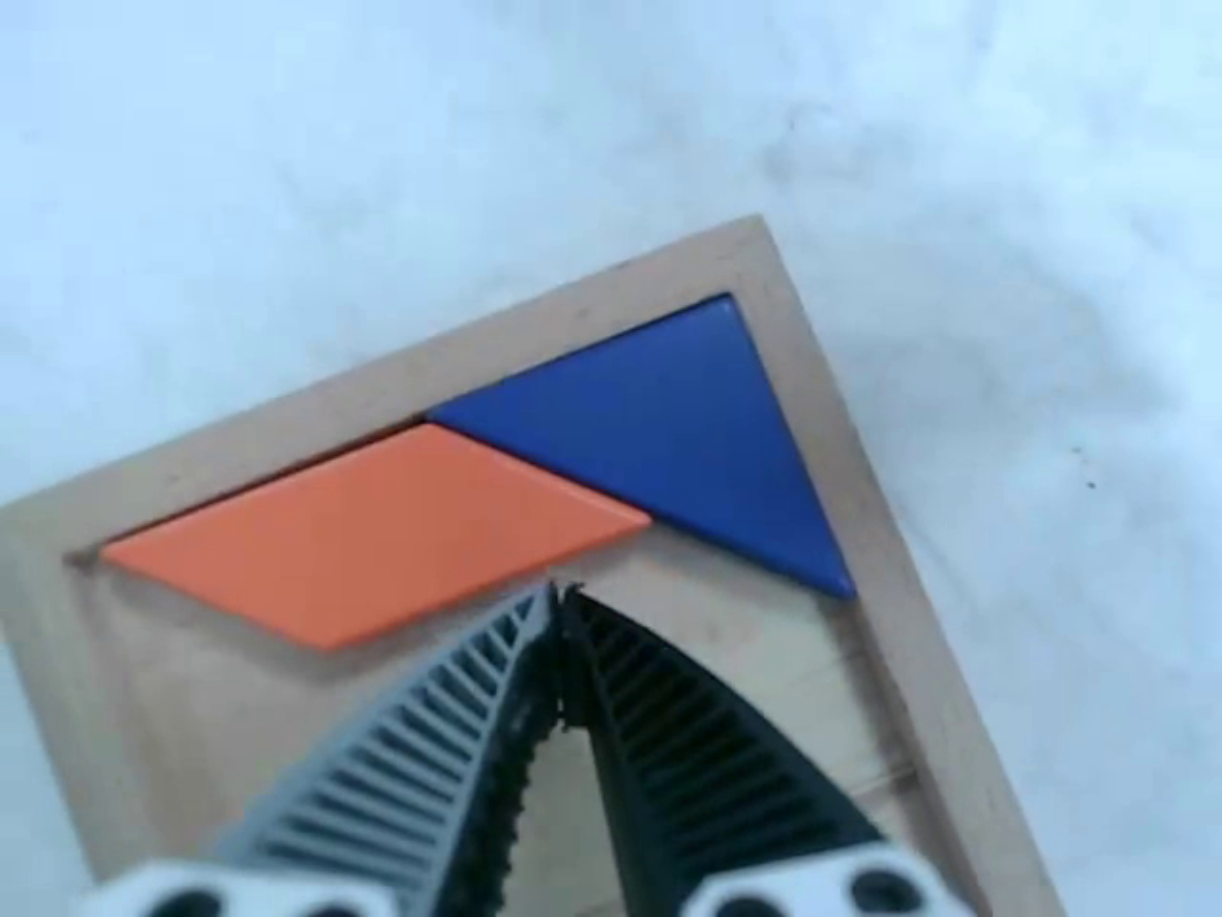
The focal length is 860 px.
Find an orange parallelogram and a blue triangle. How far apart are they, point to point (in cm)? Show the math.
Orange parallelogram: pixel (373, 532), depth ≈ 11.8 cm
Blue triangle: pixel (669, 430), depth ≈ 12.4 cm
Gap across the image ≈ 4.3 cm
Depth gap = 12.4 - 11.8 = 0.6 cm
Straight-line distance = √(gap across the image² + depth gap²) = √(4.3² + 0.6²) = 4.3 cm
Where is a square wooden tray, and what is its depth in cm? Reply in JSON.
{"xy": [898, 631], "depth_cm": 12.7}
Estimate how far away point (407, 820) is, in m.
0.09
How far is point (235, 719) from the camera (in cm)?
12.2
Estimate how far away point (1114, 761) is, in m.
0.13
